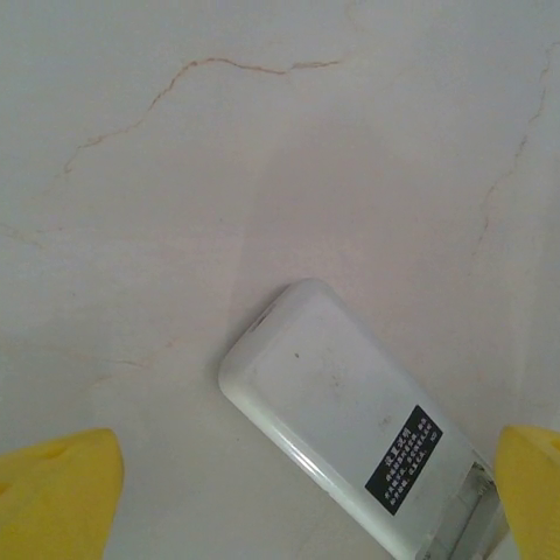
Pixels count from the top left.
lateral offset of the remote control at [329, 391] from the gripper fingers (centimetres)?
Right: 0.8 centimeters
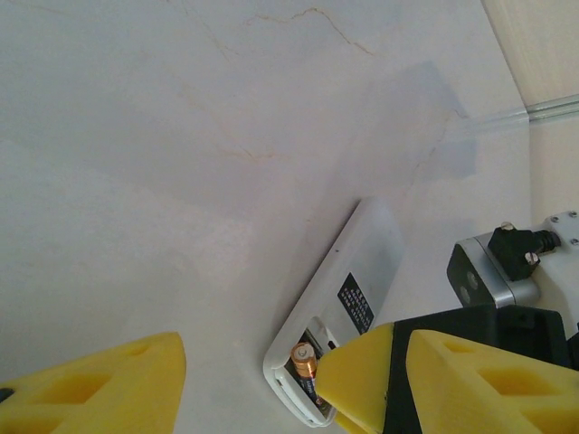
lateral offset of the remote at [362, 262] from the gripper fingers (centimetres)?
Right: 3.8 centimeters
